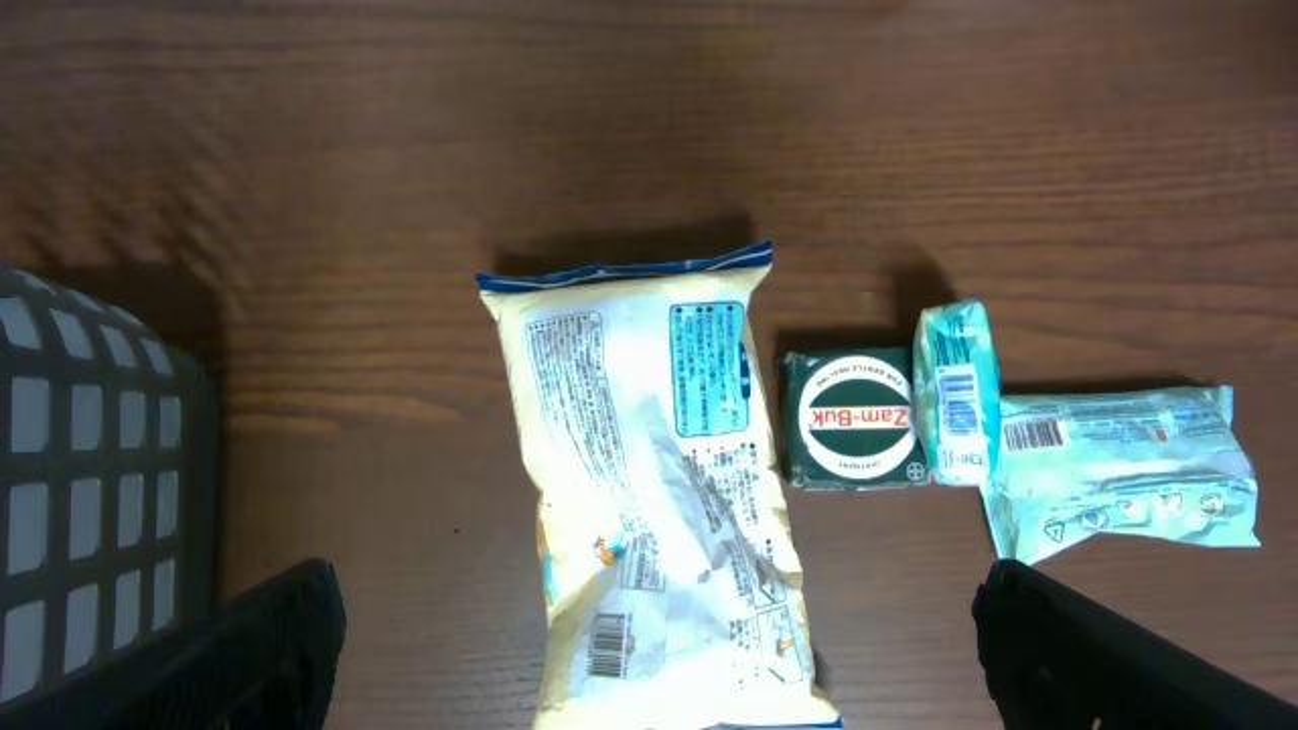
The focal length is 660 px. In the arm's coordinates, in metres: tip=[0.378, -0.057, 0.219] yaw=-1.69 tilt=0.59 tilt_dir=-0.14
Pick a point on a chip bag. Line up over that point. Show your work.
Chip bag: pixel (660, 505)
Spot straight below the gripper: (644, 504)
Gap right in the image: about 0.007 m
Gap up in the image: about 0.000 m
Image right, in the arm's axes = (cos(yaw), sin(yaw)) = (cos(-1.69), sin(-1.69)) = (-0.119, -0.993)
Image up, in the arm's axes = (-sin(yaw), cos(yaw)) = (0.993, -0.119)
Move = gap right * image right + gap up * image up = 0.007 * (-0.119, -0.993) + 0.000 * (0.993, -0.119) = (-0.001, -0.007) m
Target = tip + move = (0.378, -0.057) + (-0.001, -0.007) = (0.377, -0.064) m
Distance to move = sqrt((-0.001)^2 + (-0.007)^2) = 0.007 m
Lined up before moving (within 0.02 m)? 0.007 < 0.02, so yes
